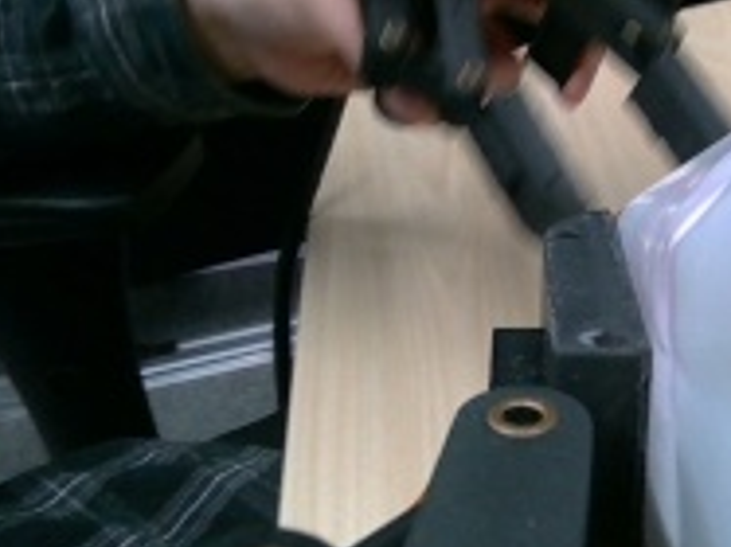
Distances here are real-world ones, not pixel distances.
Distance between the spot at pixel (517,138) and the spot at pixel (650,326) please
Approx. 13.4 cm

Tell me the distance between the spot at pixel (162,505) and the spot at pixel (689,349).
Approx. 33.6 cm

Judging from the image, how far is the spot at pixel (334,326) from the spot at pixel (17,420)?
Approx. 108.9 cm

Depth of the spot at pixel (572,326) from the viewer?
Approx. 8.2 cm

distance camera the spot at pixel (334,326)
Approx. 37.0 cm

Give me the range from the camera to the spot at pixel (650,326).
Approx. 8.0 cm

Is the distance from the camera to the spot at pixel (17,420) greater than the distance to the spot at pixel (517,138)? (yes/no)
Yes

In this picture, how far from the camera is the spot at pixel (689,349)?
Approx. 7.1 cm

